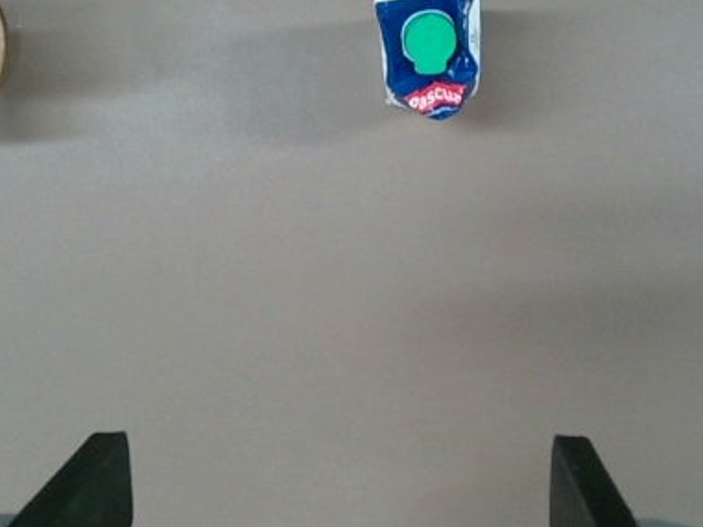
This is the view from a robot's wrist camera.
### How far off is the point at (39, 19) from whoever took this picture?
60.3 centimetres

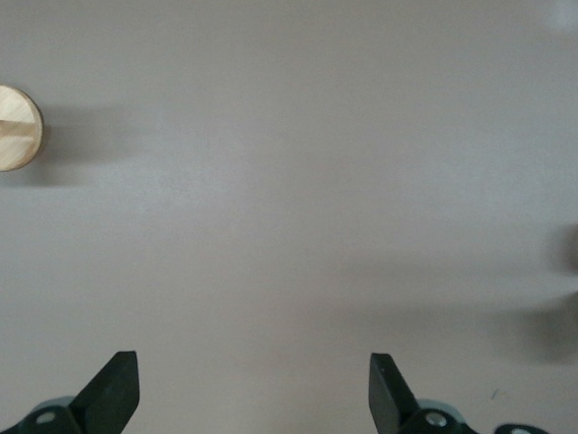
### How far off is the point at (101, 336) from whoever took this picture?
61.4 centimetres

